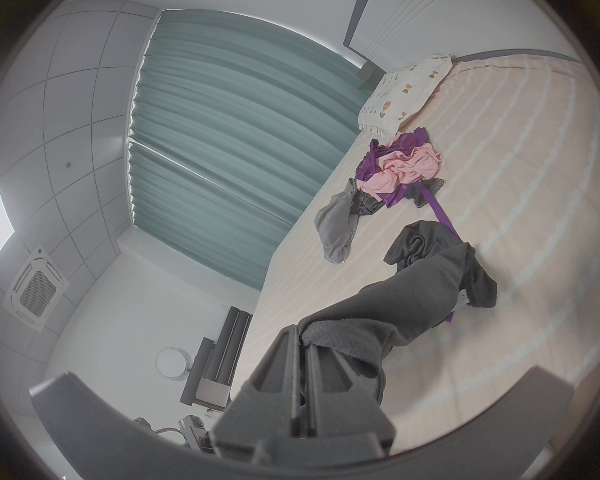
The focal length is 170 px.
From the camera, point [199, 376] is more distant than point [281, 105] by 39.8 cm.
As for point [406, 121] and point [213, 336], the farther away is point [213, 336].
Point [404, 116] lies at a distance from point [213, 336] of about 331.3 cm.
Looking at point [352, 94] and point [404, 116], the camera sits closer to point [404, 116].
From where the picture was taken, point [416, 102] is about 44.0 cm away.
The vector from point [281, 105] to point [416, 102] has a length of 121.7 cm.
